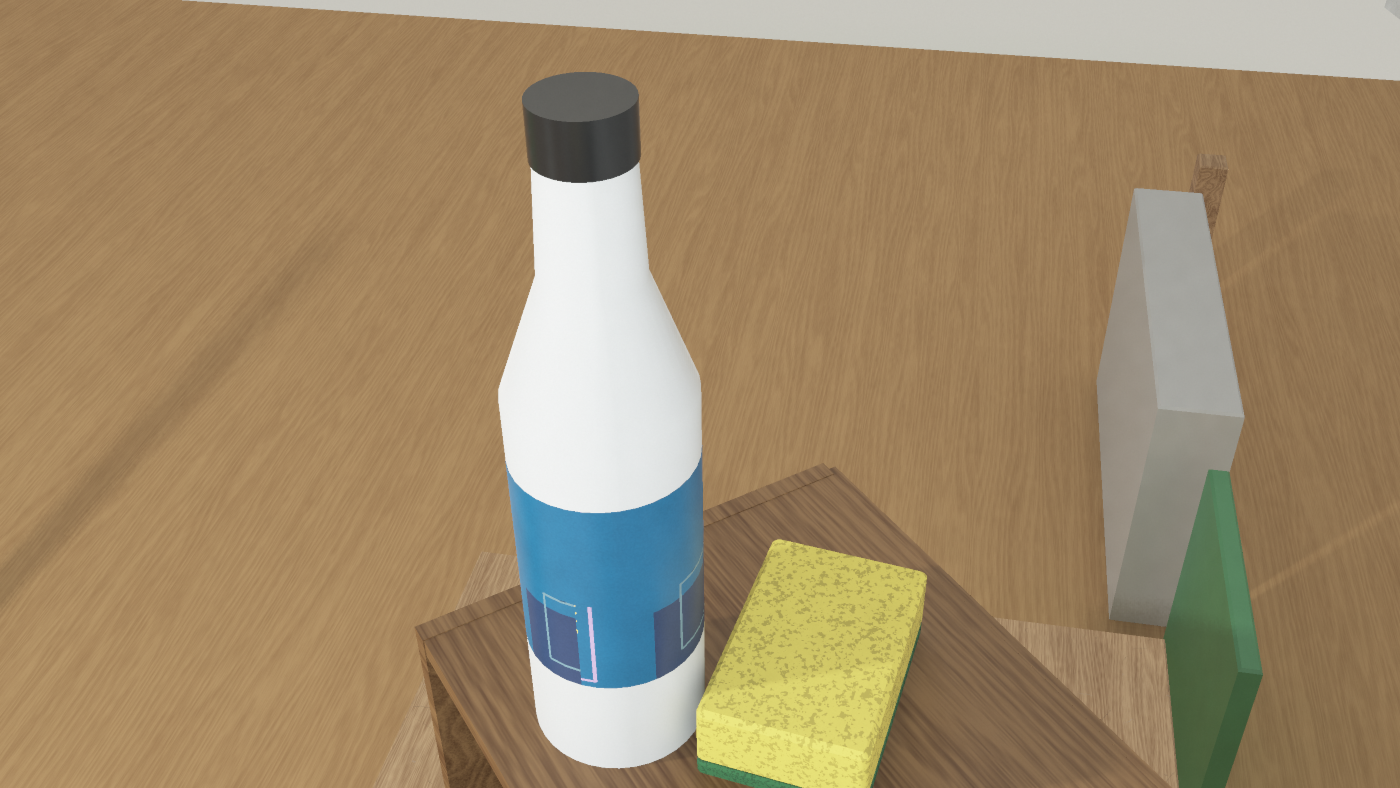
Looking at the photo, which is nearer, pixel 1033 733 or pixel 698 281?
pixel 1033 733

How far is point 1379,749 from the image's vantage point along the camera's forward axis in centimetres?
220.0

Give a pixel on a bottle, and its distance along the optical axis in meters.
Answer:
[603,445], 0.392 meters

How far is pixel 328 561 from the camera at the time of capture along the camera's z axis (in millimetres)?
2567

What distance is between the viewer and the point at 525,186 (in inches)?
145.68

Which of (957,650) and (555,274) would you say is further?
(957,650)

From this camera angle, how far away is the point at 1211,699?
193.0 cm

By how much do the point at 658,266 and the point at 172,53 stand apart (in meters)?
2.030

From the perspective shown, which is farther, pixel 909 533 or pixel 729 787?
pixel 909 533

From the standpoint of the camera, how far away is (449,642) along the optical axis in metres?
0.522

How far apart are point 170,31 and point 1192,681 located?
384.3 cm

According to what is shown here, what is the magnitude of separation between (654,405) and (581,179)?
0.231ft

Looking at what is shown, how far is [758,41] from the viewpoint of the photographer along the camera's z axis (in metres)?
4.448

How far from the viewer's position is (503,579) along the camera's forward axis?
1.422m

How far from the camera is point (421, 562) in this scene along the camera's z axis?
8.407 ft

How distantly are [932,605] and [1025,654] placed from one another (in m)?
0.040

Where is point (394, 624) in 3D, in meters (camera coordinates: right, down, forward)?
(-0.530, 0.400, 2.439)

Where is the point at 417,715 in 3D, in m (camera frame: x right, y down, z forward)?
(-0.257, 0.293, 1.282)
